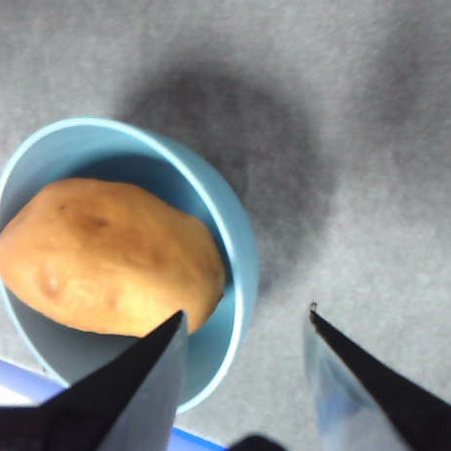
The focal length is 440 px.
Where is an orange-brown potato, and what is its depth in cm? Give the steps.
Position in the image: (98, 255)
Endpoints: (100, 332), (119, 183)
Span in the image = √((119 - 100)² + (332 - 183)²) = 150 px
Real span ≈ 6.0 cm
Depth = focal length · real span / span in the image = 440 · 6.0 / 150 = 17.6 cm
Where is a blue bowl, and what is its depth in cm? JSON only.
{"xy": [86, 147], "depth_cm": 18.8}
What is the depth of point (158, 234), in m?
0.172
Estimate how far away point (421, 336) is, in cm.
18.6
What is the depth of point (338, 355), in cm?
10.1
